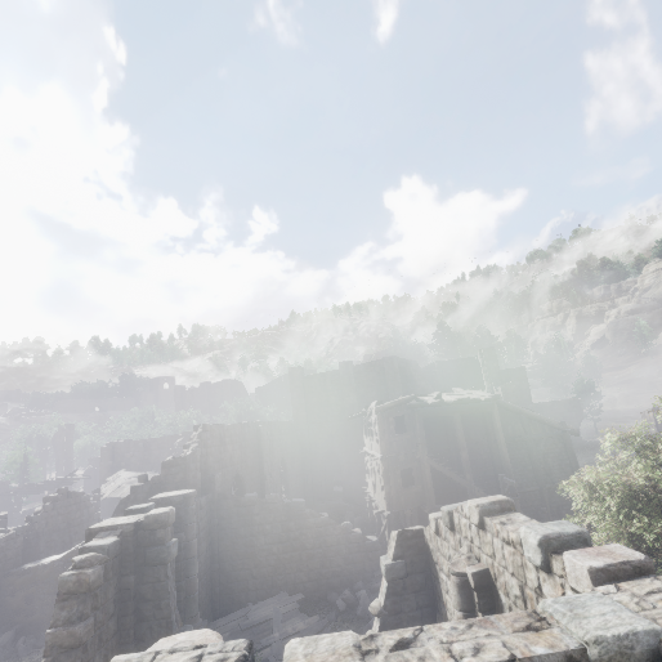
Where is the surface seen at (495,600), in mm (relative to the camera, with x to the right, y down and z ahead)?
(3059, 5036, 7489)

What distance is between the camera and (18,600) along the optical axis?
20483 mm

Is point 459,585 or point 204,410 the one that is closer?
point 459,585

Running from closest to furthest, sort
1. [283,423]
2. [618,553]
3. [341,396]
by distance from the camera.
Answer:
1. [618,553]
2. [283,423]
3. [341,396]

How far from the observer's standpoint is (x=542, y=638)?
11.4 ft

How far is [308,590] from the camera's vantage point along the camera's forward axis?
20449 millimetres

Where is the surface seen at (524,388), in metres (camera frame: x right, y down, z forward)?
(23.64, 7.29, 48.50)

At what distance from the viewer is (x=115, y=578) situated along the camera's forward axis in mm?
11752

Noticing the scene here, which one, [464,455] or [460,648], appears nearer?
[460,648]

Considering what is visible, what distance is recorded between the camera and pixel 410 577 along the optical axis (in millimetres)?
12370

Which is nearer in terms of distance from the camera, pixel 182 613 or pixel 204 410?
pixel 182 613

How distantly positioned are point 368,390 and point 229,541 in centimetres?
2025

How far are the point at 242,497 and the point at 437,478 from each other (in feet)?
36.6

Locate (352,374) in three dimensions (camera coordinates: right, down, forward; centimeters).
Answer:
(216, 433, 3892)

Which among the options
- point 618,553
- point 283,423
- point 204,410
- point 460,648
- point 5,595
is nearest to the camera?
point 460,648

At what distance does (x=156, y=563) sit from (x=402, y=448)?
541 inches

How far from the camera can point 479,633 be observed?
370 cm

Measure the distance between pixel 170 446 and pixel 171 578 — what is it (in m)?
31.3

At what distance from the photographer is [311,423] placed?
39212mm

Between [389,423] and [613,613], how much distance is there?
19734mm

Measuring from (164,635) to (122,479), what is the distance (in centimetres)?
2943

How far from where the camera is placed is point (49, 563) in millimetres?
20750

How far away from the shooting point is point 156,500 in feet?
54.4
